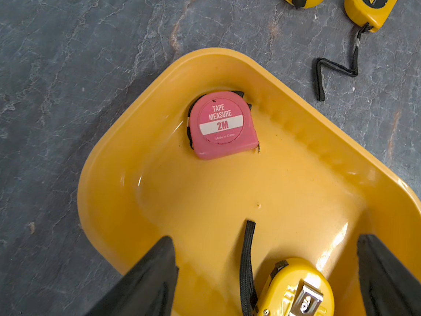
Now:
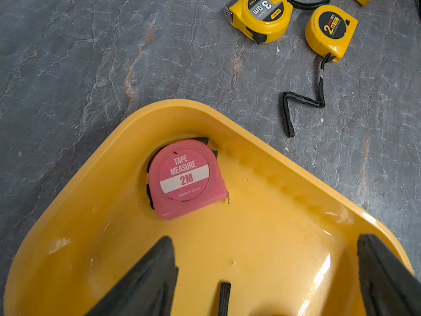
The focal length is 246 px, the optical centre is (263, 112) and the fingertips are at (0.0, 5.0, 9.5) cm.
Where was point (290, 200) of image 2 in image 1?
[315, 158]
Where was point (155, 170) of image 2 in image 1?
[195, 114]
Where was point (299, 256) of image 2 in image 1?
[320, 209]
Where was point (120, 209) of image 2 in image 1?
[163, 145]
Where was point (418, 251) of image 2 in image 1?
out of view
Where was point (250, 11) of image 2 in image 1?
out of view
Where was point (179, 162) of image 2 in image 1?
[217, 110]
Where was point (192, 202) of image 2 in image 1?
[226, 146]
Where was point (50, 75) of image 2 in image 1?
[108, 24]
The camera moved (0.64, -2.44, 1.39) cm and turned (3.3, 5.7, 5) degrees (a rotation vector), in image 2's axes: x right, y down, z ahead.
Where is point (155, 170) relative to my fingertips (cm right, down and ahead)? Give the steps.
Match in image 1: (195, 114)
Lens distortion: small, but non-square pixels can throw off triangulation
Depth by eye ~ 20.6 cm
Right of the camera ~ -9.1 cm
Down from the camera ~ 4.5 cm
Offset = (right, down, depth) - fingertips = (-9.1, 4.5, 20.6) - (0.0, 5.0, 9.5) = (-9.1, -0.5, 11.1) cm
Between the fingers? no
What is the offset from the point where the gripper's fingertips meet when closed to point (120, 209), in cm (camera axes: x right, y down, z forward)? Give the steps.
Match in image 1: (163, 145)
Lens distortion: small, but non-square pixels can throw off triangulation
Depth by eye ~ 20.7 cm
Right of the camera ~ -12.1 cm
Down from the camera ~ 7.6 cm
Offset = (right, down, depth) - fingertips = (-12.1, 7.6, 20.7) - (0.0, 5.0, 9.5) = (-12.1, 2.6, 11.2) cm
Between the fingers? no
